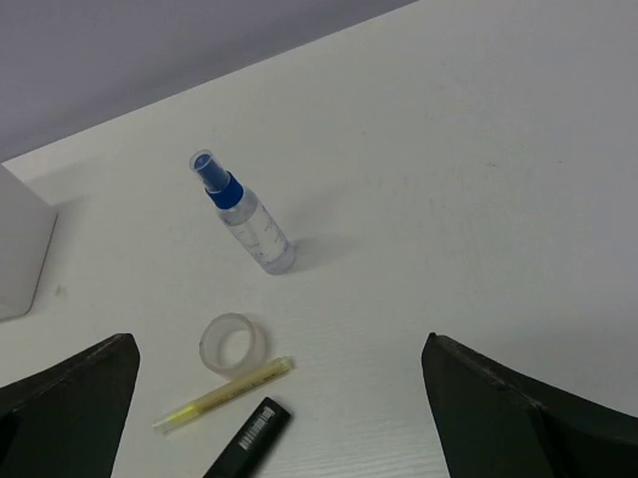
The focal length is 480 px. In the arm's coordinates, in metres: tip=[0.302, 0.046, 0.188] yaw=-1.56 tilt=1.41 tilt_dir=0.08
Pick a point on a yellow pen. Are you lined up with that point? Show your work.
Yellow pen: at (222, 395)
Spot straight below the gripper: (398, 455)
Offset right in the picture ~ -0.125 m
Offset up in the picture ~ 0.051 m
Picture right, in the arm's axes = (cos(yaw), sin(yaw)) = (cos(-1.56), sin(-1.56)) = (0.011, -1.000)
Picture up, in the arm's axes = (-sin(yaw), cos(yaw)) = (1.000, 0.011)
Move = offset right * picture right + offset up * picture up = -0.125 * (0.011, -1.000) + 0.051 * (1.000, 0.011) = (0.050, 0.126) m
Goal = tip + move = (0.302, 0.046) + (0.050, 0.126) = (0.352, 0.172) m
Length of the move = sqrt(0.050**2 + 0.126**2) = 0.136 m
Lined up (within 0.02 m)? 0.136 >= 0.02, so no
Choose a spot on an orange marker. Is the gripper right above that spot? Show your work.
Orange marker: at (235, 468)
Spot straight below the gripper: (398, 455)
Offset right in the picture ~ -0.108 m
Offset up in the picture ~ -0.003 m
Picture right, in the arm's axes = (cos(yaw), sin(yaw)) = (cos(-1.56), sin(-1.56)) = (0.011, -1.000)
Picture up, in the arm's axes = (-sin(yaw), cos(yaw)) = (1.000, 0.011)
Move = offset right * picture right + offset up * picture up = -0.108 * (0.011, -1.000) + (-0.003) * (1.000, 0.011) = (-0.004, 0.108) m
Goal = tip + move = (0.302, 0.046) + (-0.004, 0.108) = (0.298, 0.154) m
Length of the move = sqrt((-0.004)**2 + 0.108**2) = 0.108 m
Lined up (within 0.02 m)? 0.108 >= 0.02, so no
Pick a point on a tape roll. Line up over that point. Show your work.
Tape roll: at (229, 344)
Spot straight below the gripper: (398, 455)
Offset right in the picture ~ -0.126 m
Offset up in the picture ~ 0.095 m
Picture right, in the arm's axes = (cos(yaw), sin(yaw)) = (cos(-1.56), sin(-1.56)) = (0.011, -1.000)
Picture up, in the arm's axes = (-sin(yaw), cos(yaw)) = (1.000, 0.011)
Move = offset right * picture right + offset up * picture up = -0.126 * (0.011, -1.000) + 0.095 * (1.000, 0.011) = (0.094, 0.127) m
Goal = tip + move = (0.302, 0.046) + (0.094, 0.127) = (0.396, 0.173) m
Length of the move = sqrt(0.094**2 + 0.127**2) = 0.158 m
Lined up before moving (within 0.02 m)? 0.158 >= 0.02, so no
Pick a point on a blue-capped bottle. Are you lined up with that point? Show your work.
Blue-capped bottle: at (244, 217)
Spot straight below the gripper: (398, 455)
Offset right in the picture ~ -0.074 m
Offset up in the picture ~ 0.154 m
Picture right, in the arm's axes = (cos(yaw), sin(yaw)) = (cos(-1.56), sin(-1.56)) = (0.011, -1.000)
Picture up, in the arm's axes = (-sin(yaw), cos(yaw)) = (1.000, 0.011)
Move = offset right * picture right + offset up * picture up = -0.074 * (0.011, -1.000) + 0.154 * (1.000, 0.011) = (0.153, 0.076) m
Goal = tip + move = (0.302, 0.046) + (0.153, 0.076) = (0.455, 0.122) m
Length of the move = sqrt(0.153**2 + 0.076**2) = 0.171 m
Lined up (within 0.02 m)? 0.171 >= 0.02, so no
